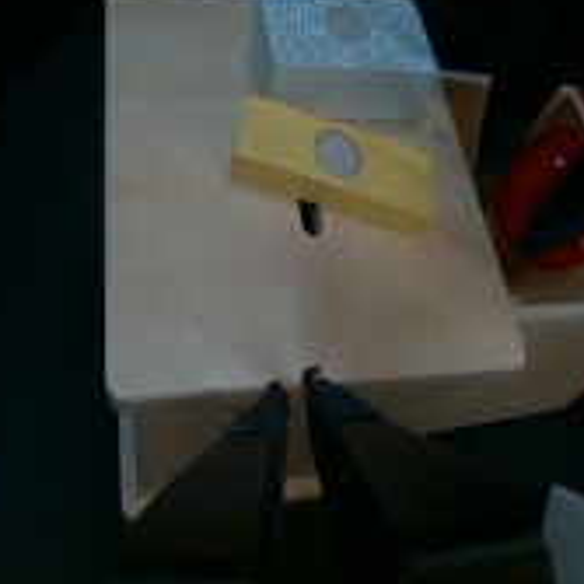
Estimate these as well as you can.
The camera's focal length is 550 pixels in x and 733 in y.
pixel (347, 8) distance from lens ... 22.3cm.
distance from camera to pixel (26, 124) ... 31.6cm.
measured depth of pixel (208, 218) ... 18.9cm.
